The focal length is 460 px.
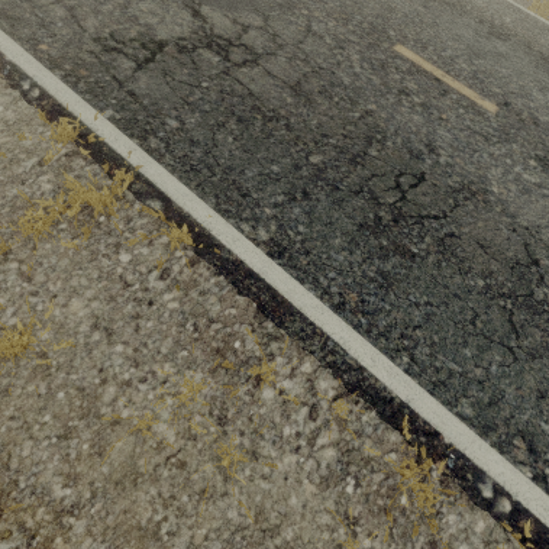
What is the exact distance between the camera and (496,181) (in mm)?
4599

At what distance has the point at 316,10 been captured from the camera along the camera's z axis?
5556 millimetres

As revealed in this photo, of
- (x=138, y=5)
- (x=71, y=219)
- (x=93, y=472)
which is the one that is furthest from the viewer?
(x=138, y=5)

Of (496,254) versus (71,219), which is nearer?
(71,219)

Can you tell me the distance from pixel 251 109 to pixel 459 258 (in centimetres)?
245

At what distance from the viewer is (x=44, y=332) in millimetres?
3288

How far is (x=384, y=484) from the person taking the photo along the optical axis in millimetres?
3259

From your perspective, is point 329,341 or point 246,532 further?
point 329,341

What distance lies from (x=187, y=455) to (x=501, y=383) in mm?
2320

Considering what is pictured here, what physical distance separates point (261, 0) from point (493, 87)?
317cm

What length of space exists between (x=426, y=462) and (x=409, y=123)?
328cm

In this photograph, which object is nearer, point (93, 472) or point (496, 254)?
point (93, 472)

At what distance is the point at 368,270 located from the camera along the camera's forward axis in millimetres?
3840

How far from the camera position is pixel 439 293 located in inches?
151

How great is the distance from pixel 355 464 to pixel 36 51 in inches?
180

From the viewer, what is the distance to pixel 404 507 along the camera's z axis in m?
3.22

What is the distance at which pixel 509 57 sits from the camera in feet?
19.8

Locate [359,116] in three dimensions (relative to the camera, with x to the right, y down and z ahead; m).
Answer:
(0.92, -1.69, 4.70)

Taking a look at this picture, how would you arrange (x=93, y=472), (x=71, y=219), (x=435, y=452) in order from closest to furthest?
(x=93, y=472), (x=435, y=452), (x=71, y=219)

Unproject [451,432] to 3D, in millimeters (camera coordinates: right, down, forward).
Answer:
(1239, 1071, 3365)

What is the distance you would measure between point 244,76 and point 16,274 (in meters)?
2.85

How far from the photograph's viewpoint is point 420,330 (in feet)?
12.0

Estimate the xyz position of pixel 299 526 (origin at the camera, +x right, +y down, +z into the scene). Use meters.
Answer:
(0.16, 1.49, 3.07)
